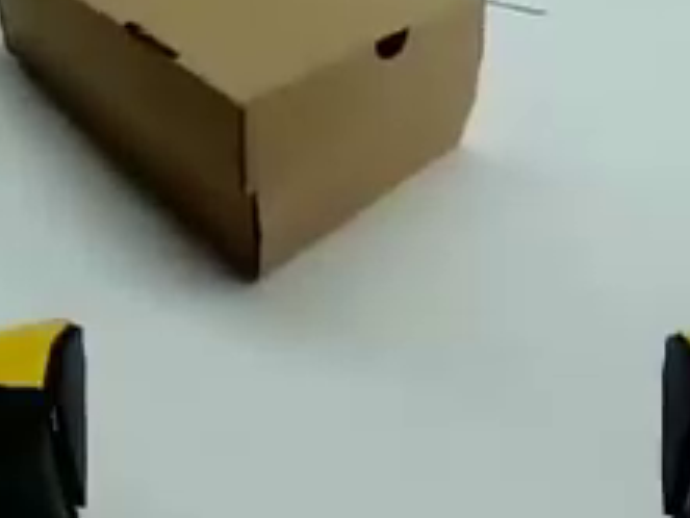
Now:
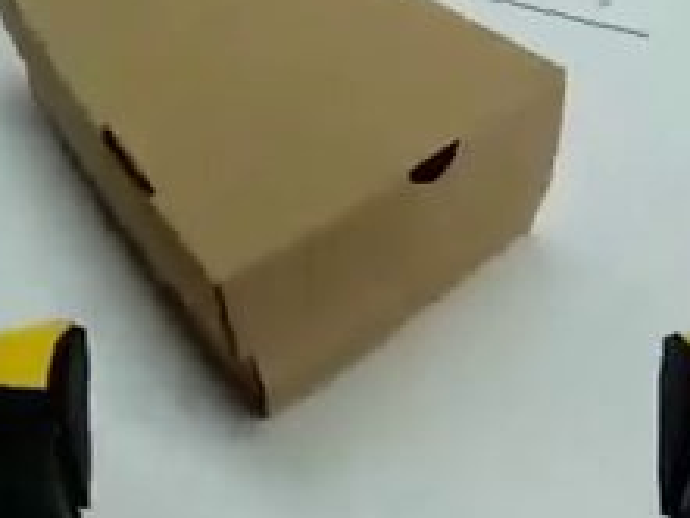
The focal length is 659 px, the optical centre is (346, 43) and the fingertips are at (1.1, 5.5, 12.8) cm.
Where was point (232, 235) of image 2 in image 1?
[247, 76]
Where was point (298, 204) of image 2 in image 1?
[294, 60]
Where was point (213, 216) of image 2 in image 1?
[229, 64]
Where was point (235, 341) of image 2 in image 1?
[245, 174]
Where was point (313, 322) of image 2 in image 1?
[303, 175]
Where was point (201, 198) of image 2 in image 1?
[216, 53]
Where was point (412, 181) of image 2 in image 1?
[377, 53]
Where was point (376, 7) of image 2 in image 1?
out of view
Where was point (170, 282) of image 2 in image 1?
[162, 172]
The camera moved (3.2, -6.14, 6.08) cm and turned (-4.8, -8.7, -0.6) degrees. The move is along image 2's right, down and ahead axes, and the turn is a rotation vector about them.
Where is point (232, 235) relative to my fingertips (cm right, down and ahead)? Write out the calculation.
Match in image 1: (247, 76)
Lens distortion: small
Without the rotation = (247, 76) rotated by (4.8, 8.7, 0.6) degrees = (348, 20)
Disparity in y = 20 - 235 = -215 px
Pixels from centre = 20 - 43 = -23 px
Depth = (focal length × move down - pixels from centre × move ahead) / disparity = (659 × (-6.14) - (-23) × 6.08) / (-215) = (-4046.26 - (-139.84)) / (-215) = -3906.42 / (-215) = 18.2 cm
Right of the camera ≈ -3.3 cm
Down from the camera ≈ 5.5 cm
Offset = (right, down, depth) - fingertips = (-3.3, 5.5, 18.2) - (1.1, 5.5, 12.8) = (-4.4, 0.0, 5.4) cm
Between the fingers? no
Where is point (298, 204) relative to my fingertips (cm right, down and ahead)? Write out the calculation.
Match in image 1: (294, 60)
Lens distortion: small
Without the rotation = (294, 60) rotated by (4.8, 8.7, 0.6) degrees = (394, 5)
Disparity in y = 5 - 204 = -199 px
Pixels from centre = 5 - 43 = -38 px
Depth = (focal length × move down - pixels from centre × move ahead) / disparity = (659 × (-6.14) - (-38) × 6.08) / (-199) = (-4046.26 - (-231.04)) / (-199) = -3815.22 / (-199) = 19.2 cm
Right of the camera = (x - centre x) × depth / focal length = (298 - 346) × 19.2 / 659 = -1.4 cm
Down from the camera = (y - centre y) × depth / focal length = (204 - 43) × 19.2 / 659 = 4.7 cm
Offset = (right, down, depth) - fingertips = (-1.4, 4.7, 19.2) - (1.1, 5.5, 12.8) = (-2.5, -0.8, 6.4) cm
Between the fingers? no
